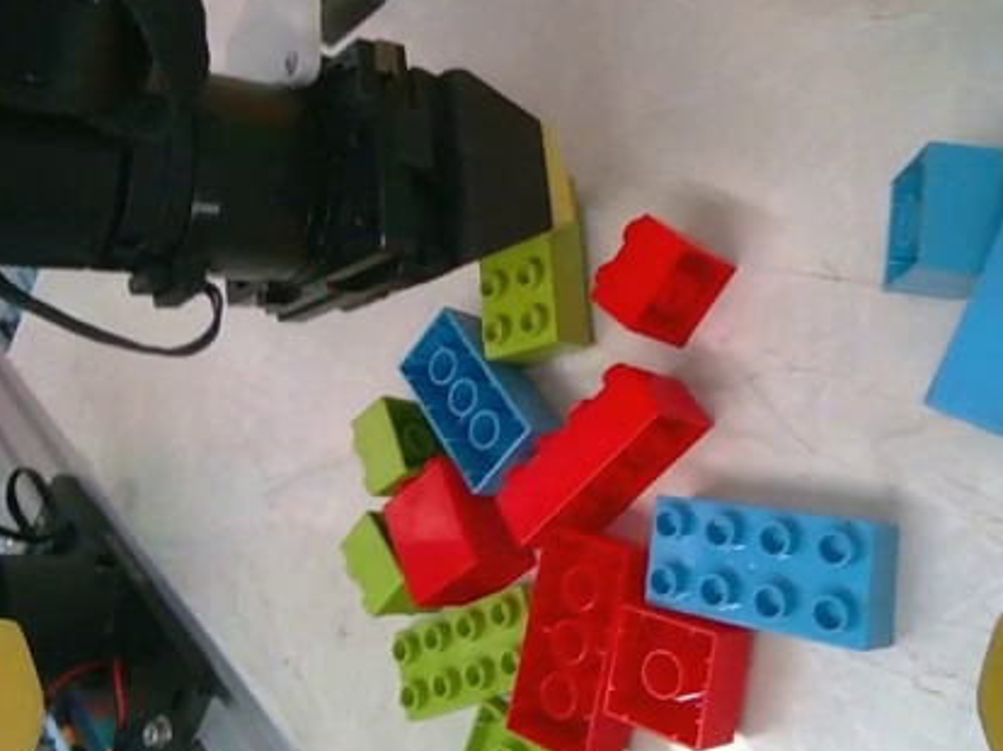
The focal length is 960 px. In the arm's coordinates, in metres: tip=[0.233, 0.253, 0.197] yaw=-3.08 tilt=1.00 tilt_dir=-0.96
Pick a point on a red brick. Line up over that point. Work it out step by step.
Red brick: pixel (667, 279)
Spot straight below the gripper: (994, 642)
Error right in the picture: about -0.065 m
Error up in the picture: about 0.102 m
Picture right, in the arm's axes = (cos(yaw), sin(yaw)) = (cos(-3.08), sin(-3.08)) = (-0.998, -0.062)
Picture up, in the arm's axes = (-sin(yaw), cos(yaw)) = (0.062, -0.998)
Move = error right * picture right + error up * picture up = -0.065 * (-0.998, -0.062) + 0.102 * (0.062, -0.998) = (0.071, -0.098) m
Goal = tip + move = (0.233, 0.253) + (0.071, -0.098) = (0.304, 0.155) m
Length of the move = sqrt(0.071^2 + (-0.098)^2) = 0.121 m
Lined up before the move (within 0.02 m)? 0.121 >= 0.02, so no
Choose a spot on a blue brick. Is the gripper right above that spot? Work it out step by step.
Blue brick: pixel (466, 388)
Spot straight below the gripper: (994, 642)
Error right in the picture: about -0.155 m
Error up in the picture: about 0.088 m
Picture right, in the arm's axes = (cos(yaw), sin(yaw)) = (cos(-3.08), sin(-3.08)) = (-0.998, -0.062)
Picture up, in the arm's axes = (-sin(yaw), cos(yaw)) = (0.062, -0.998)
Move = error right * picture right + error up * picture up = -0.155 * (-0.998, -0.062) + 0.088 * (0.062, -0.998) = (0.160, -0.078) m
Goal = tip + move = (0.233, 0.253) + (0.160, -0.078) = (0.393, 0.175) m
Length of the move = sqrt(0.160^2 + (-0.078)^2) = 0.178 m
Lined up (within 0.02 m)? 0.178 >= 0.02, so no
